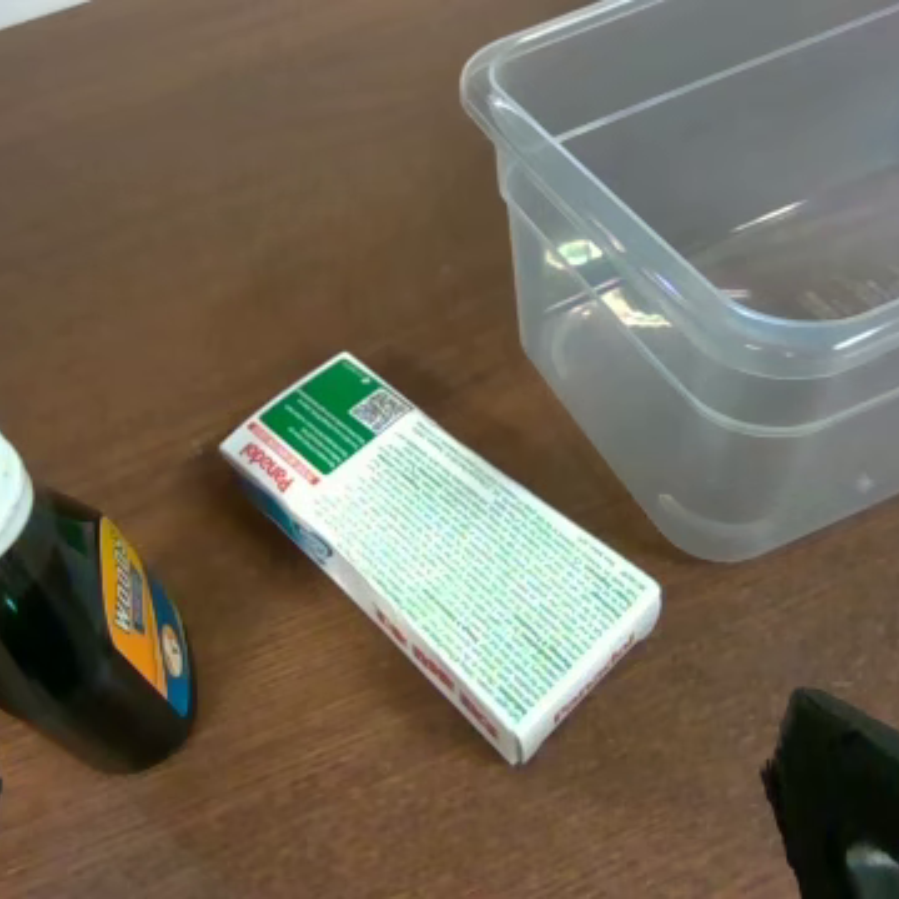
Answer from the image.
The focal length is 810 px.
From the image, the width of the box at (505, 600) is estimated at 5 cm.
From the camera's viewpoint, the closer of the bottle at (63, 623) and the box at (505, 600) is the bottle.
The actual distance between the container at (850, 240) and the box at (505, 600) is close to 20 cm.
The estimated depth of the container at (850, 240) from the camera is 29 cm.
